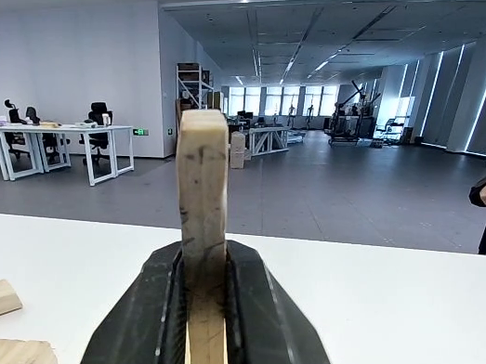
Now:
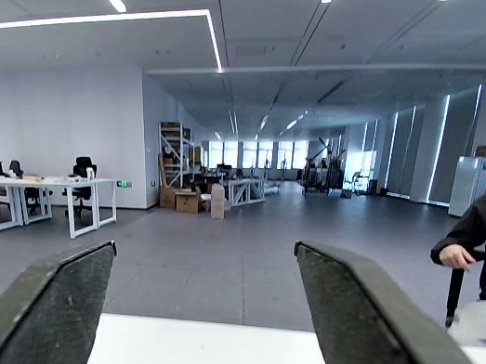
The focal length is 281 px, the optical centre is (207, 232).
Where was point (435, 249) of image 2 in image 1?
[476, 186]
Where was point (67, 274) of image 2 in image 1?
on the gripper
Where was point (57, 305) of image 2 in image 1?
on the gripper
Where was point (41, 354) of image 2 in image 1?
on the gripper
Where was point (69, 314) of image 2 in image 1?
on the gripper
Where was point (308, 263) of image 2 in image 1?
on the gripper
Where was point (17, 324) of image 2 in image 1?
on the gripper
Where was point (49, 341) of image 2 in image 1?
on the gripper
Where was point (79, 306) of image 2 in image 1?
on the gripper
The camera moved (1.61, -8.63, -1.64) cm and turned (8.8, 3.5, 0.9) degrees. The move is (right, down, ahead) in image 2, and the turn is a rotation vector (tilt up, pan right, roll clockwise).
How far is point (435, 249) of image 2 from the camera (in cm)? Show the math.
Match in image 1: (476, 186)
Lens distortion: small
Corrected for the turn = (476, 186) rotated by (-8.8, -3.5, -0.9) degrees = (441, 227)
Parallax in y = 227 - 249 = -22 px
Pixels from centre = 227 - 232 = -5 px
Depth = (focal length · move down - pixels from centre · move ahead) / parallax = (281 · (-8.63) - (-5) · (-1.64)) / (-22) = (-2425.03 - 8.2) / (-22) = -2433.23 / (-22) = 110.6 cm
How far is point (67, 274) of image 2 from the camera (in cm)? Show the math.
Match in image 1: it moves with the camera, so can't triangulate
Depth ≈ 7.1 cm
